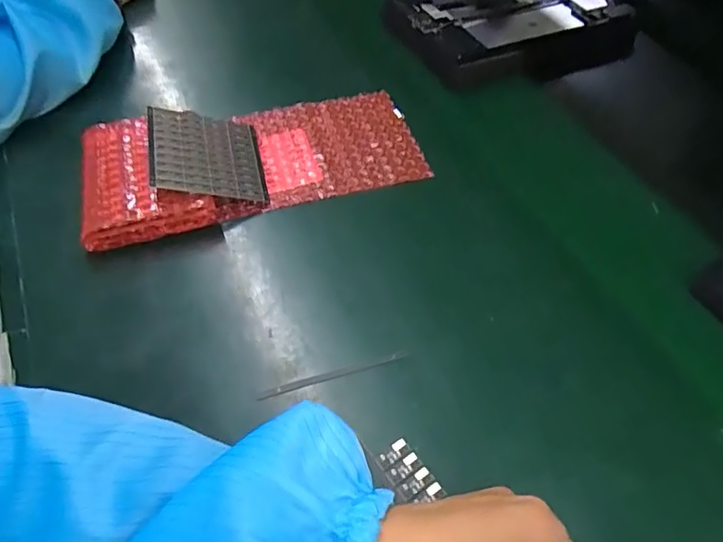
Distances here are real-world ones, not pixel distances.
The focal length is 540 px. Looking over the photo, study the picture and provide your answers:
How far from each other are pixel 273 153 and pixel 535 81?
0.312 m

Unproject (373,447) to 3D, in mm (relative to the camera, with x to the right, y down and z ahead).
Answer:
(7, 102, 310)

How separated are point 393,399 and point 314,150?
0.233 m

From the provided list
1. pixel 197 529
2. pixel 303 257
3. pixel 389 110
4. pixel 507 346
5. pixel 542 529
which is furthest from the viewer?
pixel 389 110

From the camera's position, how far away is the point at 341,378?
1.106ft

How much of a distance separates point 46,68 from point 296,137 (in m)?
0.231

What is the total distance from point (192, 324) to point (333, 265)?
0.106m

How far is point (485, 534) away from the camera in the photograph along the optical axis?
0.220 meters

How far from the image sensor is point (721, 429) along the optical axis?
32.3 cm

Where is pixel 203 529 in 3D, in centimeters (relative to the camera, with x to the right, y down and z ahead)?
(-5.9, 9.7, 20.2)

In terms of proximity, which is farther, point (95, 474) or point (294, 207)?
point (294, 207)

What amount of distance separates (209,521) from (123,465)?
0.055 metres

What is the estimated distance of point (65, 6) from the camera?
1.632ft

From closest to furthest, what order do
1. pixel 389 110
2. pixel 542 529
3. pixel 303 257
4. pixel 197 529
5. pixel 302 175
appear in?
1. pixel 197 529
2. pixel 542 529
3. pixel 303 257
4. pixel 302 175
5. pixel 389 110

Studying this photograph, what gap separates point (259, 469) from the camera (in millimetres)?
213

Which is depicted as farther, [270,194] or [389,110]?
[389,110]

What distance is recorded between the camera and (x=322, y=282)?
383 millimetres

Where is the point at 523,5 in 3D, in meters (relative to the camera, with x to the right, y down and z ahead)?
(0.178, -0.291, 0.590)

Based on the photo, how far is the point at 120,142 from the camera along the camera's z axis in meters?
0.435

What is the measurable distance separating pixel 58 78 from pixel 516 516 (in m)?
0.514

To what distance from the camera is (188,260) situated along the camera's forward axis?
1.334 feet

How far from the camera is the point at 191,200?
15.57 inches

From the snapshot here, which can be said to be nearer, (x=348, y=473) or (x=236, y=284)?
(x=348, y=473)
